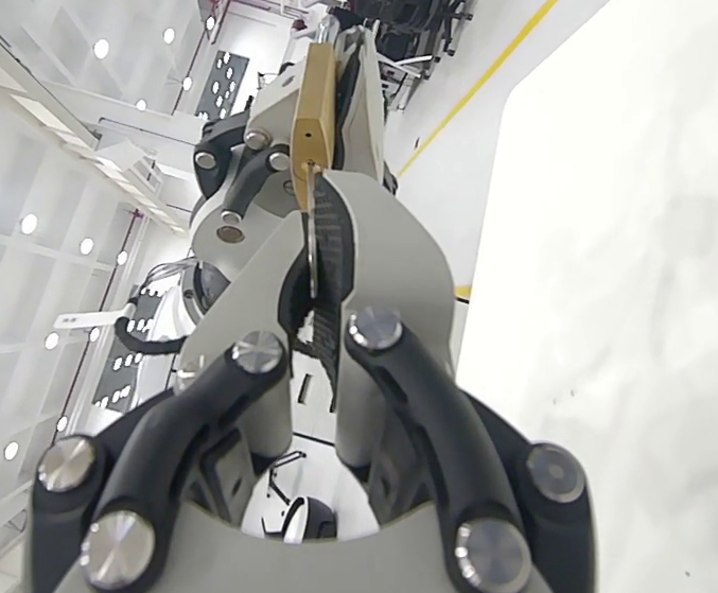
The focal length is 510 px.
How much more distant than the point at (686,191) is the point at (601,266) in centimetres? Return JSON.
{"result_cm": 7.3}

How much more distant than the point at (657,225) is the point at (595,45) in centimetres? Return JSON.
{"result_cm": 11.2}

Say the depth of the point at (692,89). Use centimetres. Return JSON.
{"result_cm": 33.2}

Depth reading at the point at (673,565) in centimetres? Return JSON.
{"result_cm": 29.2}

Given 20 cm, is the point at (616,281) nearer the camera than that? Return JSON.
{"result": false}

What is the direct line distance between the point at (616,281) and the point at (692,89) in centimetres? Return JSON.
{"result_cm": 13.6}

